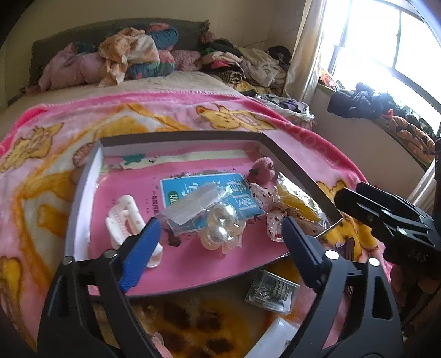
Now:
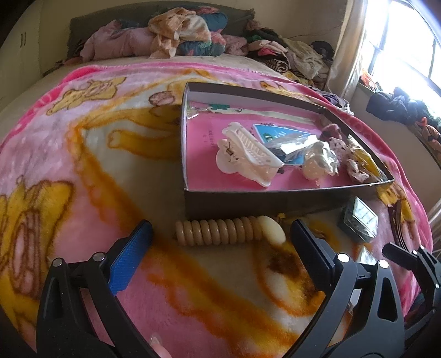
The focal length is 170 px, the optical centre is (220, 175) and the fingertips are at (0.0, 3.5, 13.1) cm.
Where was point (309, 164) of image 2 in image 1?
[203, 238]
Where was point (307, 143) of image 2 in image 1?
[212, 202]
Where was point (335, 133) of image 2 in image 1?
[264, 170]
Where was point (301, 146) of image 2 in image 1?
[199, 211]
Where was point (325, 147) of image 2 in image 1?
[228, 210]
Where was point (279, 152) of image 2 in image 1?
[171, 225]
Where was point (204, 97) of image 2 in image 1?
[118, 150]
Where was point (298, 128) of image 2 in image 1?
[220, 169]
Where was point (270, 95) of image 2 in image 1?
[190, 134]
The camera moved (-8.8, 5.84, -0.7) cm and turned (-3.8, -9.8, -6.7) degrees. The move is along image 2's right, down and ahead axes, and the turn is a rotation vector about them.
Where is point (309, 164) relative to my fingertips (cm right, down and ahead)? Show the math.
Match in image 1: (203, 238)
Lens distortion: too large to triangulate
Depth ≈ 15.9 cm
Right of the camera ≈ 9.3 cm
Down from the camera ≈ -1.1 cm
Offset = (right, down, depth) − fingertips = (9.3, -1.1, 15.9) − (0.0, 3.5, 13.1) = (9.3, -4.6, 2.8) cm
Would the fingertips close on that exact spot? no
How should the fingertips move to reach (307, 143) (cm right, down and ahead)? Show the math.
Match in image 1: (212, 202)
Lens distortion: too large to triangulate
Depth ≈ 19.1 cm
Right of the camera ≈ 11.0 cm
Down from the camera ≈ -4.0 cm
Offset = (right, down, depth) − fingertips = (11.0, -4.0, 19.1) − (0.0, 3.5, 13.1) = (11.0, -7.5, 6.0) cm
Would the fingertips close on that exact spot? no
